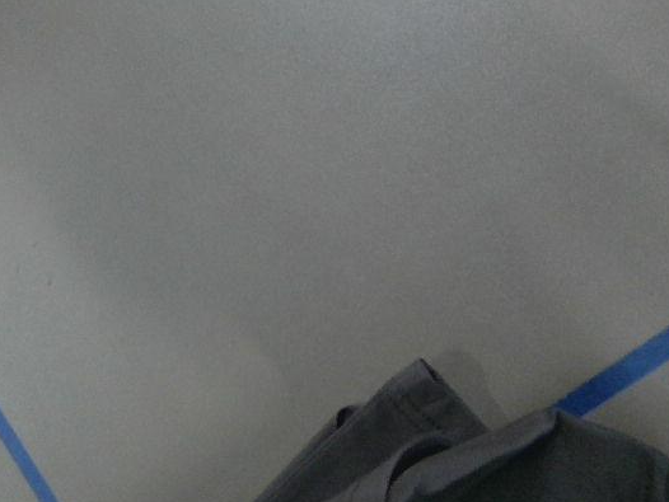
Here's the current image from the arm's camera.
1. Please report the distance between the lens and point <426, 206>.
24.1 cm
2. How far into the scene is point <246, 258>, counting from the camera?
26.7 cm
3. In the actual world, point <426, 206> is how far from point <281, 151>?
6.9 cm
